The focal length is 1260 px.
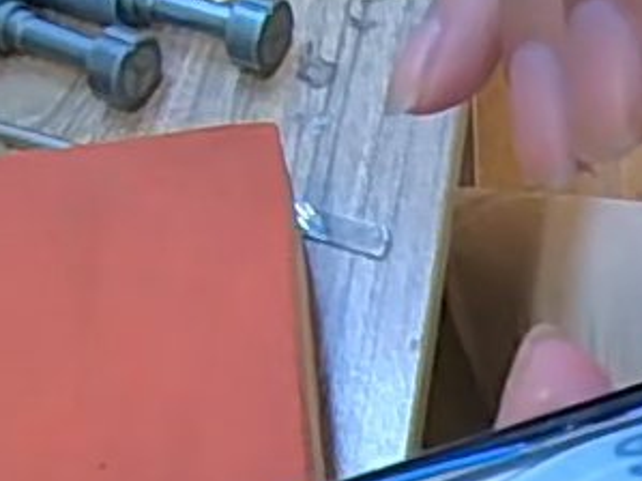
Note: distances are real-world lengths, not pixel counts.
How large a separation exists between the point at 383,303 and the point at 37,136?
9.2 cm

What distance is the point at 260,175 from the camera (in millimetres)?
235

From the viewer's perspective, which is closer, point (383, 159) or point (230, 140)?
point (230, 140)

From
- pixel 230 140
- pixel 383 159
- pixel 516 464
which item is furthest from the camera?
pixel 383 159

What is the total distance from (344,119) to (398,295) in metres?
0.049

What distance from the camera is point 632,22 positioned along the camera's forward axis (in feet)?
0.429

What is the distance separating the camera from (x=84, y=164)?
237mm

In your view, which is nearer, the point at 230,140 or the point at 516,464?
the point at 516,464

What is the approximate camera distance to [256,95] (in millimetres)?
295

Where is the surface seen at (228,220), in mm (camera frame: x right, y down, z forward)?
(-17, -4, 229)

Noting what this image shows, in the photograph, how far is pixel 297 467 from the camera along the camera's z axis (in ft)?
0.665

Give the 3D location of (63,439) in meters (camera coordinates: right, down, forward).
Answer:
(-0.042, 0.033, 0.209)

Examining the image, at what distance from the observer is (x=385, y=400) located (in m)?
0.249

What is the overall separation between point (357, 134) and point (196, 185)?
2.49 inches

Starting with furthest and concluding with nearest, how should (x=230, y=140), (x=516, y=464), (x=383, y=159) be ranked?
1. (x=383, y=159)
2. (x=230, y=140)
3. (x=516, y=464)

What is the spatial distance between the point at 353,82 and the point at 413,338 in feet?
0.227

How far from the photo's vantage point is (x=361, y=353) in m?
0.256

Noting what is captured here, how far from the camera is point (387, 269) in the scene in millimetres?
265

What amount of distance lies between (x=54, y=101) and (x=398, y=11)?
8.4cm

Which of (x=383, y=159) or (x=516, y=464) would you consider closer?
(x=516, y=464)

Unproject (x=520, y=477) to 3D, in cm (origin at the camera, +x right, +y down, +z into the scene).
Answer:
(2.2, 2.6, 13.5)

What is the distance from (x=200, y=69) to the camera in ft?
0.989
